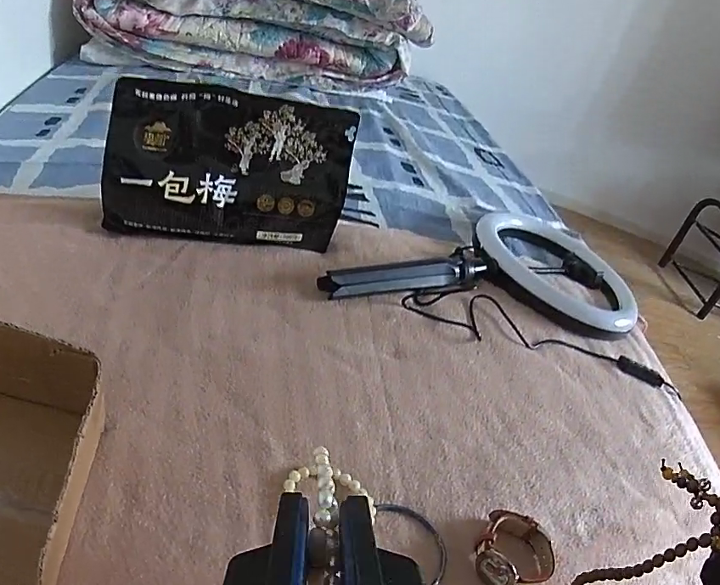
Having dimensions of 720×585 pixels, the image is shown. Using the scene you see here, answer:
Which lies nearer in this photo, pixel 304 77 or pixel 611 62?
pixel 304 77

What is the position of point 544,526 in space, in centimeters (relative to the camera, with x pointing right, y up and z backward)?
(14.7, -17.6, -36.0)

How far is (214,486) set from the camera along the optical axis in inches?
12.08

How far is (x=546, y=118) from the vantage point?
172.1cm

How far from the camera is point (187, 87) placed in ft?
1.441

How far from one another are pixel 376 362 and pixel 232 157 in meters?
0.236

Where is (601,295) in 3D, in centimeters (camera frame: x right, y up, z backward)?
(34.9, 0.7, -70.4)

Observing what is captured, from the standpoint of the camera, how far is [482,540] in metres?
0.319

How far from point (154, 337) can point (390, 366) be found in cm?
19.9

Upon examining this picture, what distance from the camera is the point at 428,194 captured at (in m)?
0.808

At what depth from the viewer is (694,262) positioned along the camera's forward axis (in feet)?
6.830

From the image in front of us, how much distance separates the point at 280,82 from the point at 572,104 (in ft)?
3.748

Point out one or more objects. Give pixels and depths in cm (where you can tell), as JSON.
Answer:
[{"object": "tripod", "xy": [556, 275]}, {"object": "black snack bag", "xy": [229, 177], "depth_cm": 48.7}, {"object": "folded quilt", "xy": [250, 12], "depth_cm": 95.9}, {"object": "white pearl necklace", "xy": [323, 492]}]

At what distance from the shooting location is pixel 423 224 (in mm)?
709

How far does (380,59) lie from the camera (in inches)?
42.86

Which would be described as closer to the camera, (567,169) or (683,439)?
(683,439)

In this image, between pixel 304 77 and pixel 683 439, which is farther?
pixel 304 77

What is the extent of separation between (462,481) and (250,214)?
313 mm
